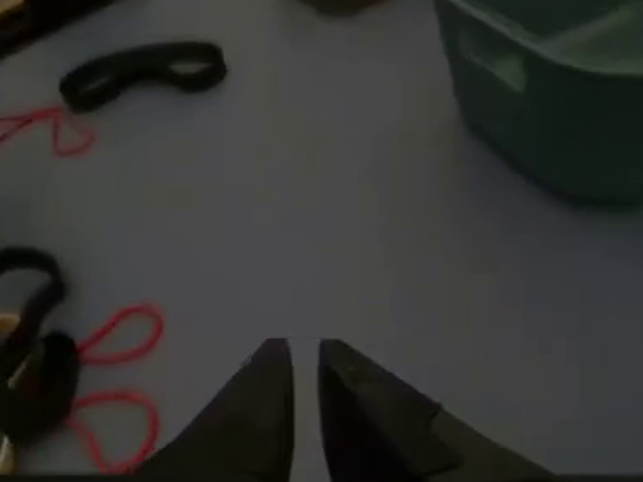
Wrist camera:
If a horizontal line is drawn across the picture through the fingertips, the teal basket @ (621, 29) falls above it.
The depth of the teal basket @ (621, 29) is 31 centimetres.
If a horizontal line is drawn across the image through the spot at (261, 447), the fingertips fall above it.
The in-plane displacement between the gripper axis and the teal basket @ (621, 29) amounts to 19 centimetres to the right and 7 centimetres up.
